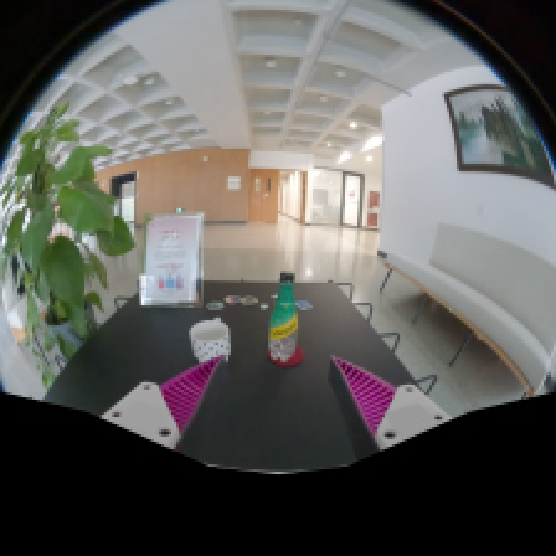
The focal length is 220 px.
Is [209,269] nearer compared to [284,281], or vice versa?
[284,281]

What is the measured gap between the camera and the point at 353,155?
5691mm

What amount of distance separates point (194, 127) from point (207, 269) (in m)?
4.389

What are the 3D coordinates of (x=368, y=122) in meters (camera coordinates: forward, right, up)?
(3.729, 2.095, 3.582)

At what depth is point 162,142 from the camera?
514.1 cm

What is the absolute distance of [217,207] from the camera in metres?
6.992

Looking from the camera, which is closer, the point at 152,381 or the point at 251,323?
the point at 152,381

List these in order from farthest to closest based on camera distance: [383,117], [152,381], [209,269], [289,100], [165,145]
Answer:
1. [165,145]
2. [289,100]
3. [383,117]
4. [209,269]
5. [152,381]

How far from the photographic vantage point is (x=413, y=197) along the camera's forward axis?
258.0 cm

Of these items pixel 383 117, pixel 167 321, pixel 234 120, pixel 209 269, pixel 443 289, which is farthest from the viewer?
pixel 234 120

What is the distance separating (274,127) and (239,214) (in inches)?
124.43

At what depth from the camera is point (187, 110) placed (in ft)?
11.095

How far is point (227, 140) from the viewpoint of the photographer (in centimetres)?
551.8

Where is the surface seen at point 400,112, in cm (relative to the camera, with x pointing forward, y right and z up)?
(225.9, 199.0, 266.9)

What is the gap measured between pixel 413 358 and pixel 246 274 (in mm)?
1902

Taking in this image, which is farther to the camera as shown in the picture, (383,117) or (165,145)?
(165,145)

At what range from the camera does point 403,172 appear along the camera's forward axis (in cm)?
270.1

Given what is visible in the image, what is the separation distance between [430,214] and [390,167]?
4.348ft

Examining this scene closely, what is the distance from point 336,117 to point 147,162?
6810mm

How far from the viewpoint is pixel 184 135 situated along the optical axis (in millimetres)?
5033

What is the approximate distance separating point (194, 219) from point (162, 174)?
25.733 feet

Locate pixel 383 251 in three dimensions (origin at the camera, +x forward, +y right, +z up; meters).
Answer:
(3.628, 1.921, 0.464)

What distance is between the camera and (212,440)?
0.879ft
